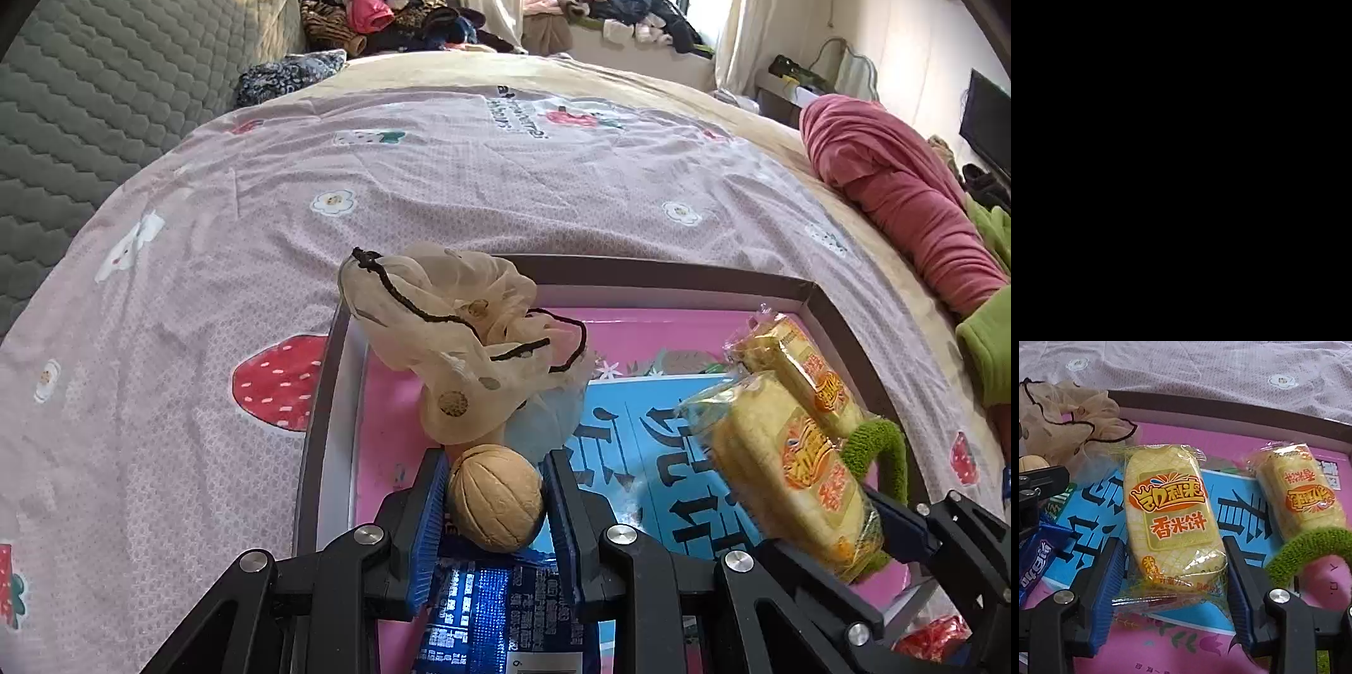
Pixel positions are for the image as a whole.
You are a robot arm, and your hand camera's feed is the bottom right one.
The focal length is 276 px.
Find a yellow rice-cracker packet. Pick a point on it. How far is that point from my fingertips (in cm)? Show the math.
Where the fingertips would meet: at (1175, 548), depth: about 12.9 cm
Yellow rice-cracker packet: at (1171, 518), depth: about 11.4 cm
Forward = object depth - fingertip depth = 11.4 - 12.9 = -1.5 cm
Right of the fingertips: about -0.2 cm
Down from the fingertips: about -1.7 cm
Straight-line distance = sqrt(forward^2 + right^2 + down^2) = sqrt((-1.5)^2 + (-0.2)^2 + (-1.7)^2) = 2.3 cm
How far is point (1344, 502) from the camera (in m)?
0.177
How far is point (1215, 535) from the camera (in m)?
0.108
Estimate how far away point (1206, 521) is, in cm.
11.3
